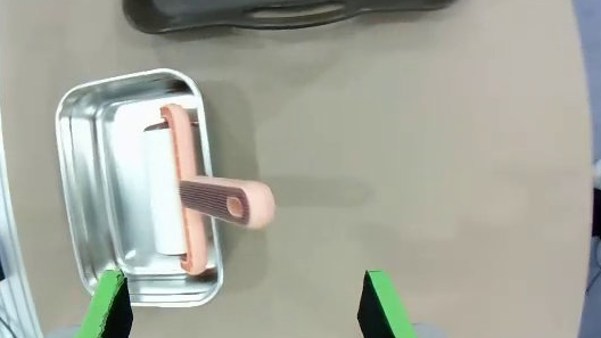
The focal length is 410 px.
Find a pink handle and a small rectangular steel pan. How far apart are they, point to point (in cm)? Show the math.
Pink handle: at (225, 200), depth ≈ 23.3 cm
Small rectangular steel pan: at (89, 180), depth ≈ 35.2 cm
Gap in the image plane ≈ 13.3 cm
Depth gap = 35.2 − 23.3 = 11.9 cm
Distance = √(gap in the image plane² + depth gap²) = √(13.3² + 11.9²) = 17.8 cm
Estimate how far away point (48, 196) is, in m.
0.38
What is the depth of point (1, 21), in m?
0.37
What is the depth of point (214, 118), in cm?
35.1
